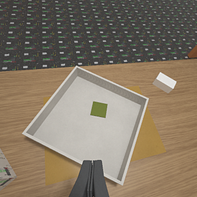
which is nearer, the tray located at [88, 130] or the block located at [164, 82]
The tray

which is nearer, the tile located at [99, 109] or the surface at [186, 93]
The tile located at [99, 109]

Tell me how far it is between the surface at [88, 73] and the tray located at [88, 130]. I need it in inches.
7.3 inches

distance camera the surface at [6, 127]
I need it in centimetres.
37.1 centimetres

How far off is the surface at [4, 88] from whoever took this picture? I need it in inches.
16.8 inches

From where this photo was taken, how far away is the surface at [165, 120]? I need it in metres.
0.430 metres

